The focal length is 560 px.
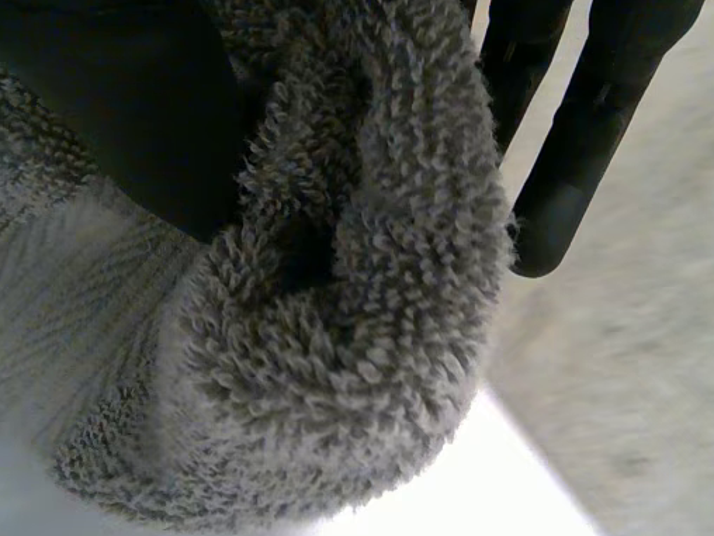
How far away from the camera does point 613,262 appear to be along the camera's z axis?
60.9 centimetres

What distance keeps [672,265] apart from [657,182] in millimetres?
94

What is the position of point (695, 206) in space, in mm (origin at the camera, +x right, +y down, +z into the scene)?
(361, -66, 582)

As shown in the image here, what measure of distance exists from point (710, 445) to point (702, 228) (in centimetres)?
21.9

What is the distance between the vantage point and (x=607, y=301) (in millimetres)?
605

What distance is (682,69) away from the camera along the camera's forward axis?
61.2 cm

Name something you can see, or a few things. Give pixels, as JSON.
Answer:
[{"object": "towel", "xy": [339, 320]}]

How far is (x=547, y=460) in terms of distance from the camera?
0.603 meters

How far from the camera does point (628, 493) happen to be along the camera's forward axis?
1.842 ft

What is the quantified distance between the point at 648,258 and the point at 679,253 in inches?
1.18

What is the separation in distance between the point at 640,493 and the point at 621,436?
0.056 metres

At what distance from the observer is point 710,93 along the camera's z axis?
594 millimetres

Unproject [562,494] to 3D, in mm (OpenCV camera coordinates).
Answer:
(212, 233, 568)

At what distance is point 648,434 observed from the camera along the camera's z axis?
0.563 meters

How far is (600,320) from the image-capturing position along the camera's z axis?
0.605m
